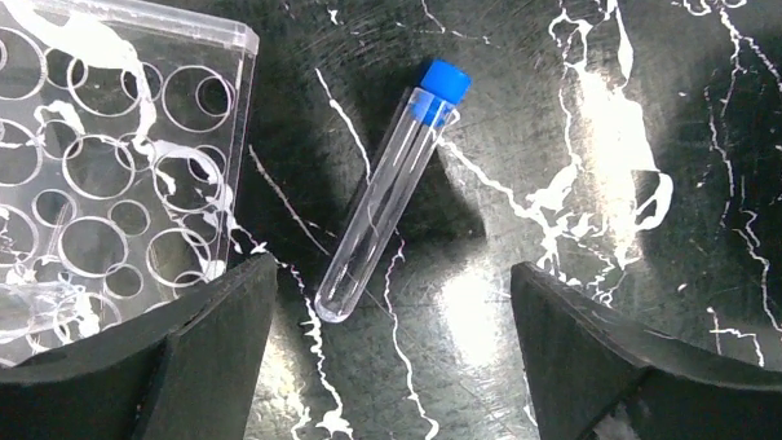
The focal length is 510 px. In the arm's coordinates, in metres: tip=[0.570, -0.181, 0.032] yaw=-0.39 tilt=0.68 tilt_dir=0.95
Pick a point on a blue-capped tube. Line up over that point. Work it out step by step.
Blue-capped tube: at (385, 199)
Where the gripper would land: (383, 254)
Offset right in the image: about 0.000 m
Offset up in the image: about 0.018 m
Image right, in the arm's axes = (cos(yaw), sin(yaw)) = (cos(-0.39), sin(-0.39)) = (0.925, -0.380)
Image up, in the arm's axes = (-sin(yaw), cos(yaw)) = (0.380, 0.925)
Move = offset right * image right + offset up * image up = 0.000 * (0.925, -0.380) + 0.018 * (0.380, 0.925) = (0.007, 0.017) m
Goal = tip + move = (0.570, -0.181) + (0.007, 0.017) = (0.577, -0.164) m
Distance to move = sqrt(0.007^2 + 0.017^2) = 0.018 m
Lined up to begin with (within 0.02 m)? 0.018 < 0.02, so yes
